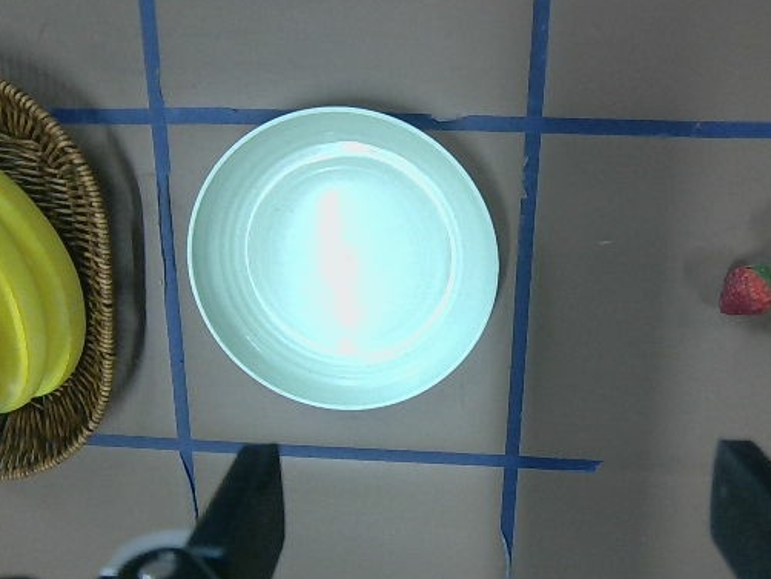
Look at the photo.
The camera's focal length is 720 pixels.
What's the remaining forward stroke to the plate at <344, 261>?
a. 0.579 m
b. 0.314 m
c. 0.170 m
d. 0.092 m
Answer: b
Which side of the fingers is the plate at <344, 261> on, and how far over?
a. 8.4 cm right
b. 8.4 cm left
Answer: b
